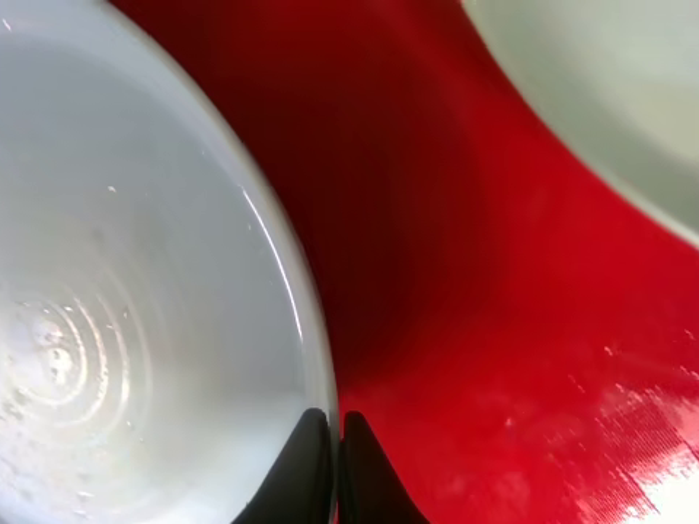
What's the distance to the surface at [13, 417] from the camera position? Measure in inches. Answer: Approx. 5.4 in
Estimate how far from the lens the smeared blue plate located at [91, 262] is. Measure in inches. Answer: Approx. 4.8 in
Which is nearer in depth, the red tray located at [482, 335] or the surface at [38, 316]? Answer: The red tray located at [482, 335]
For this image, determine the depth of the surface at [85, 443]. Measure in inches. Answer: Approx. 5.3 in
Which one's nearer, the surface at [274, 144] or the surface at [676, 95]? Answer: The surface at [676, 95]
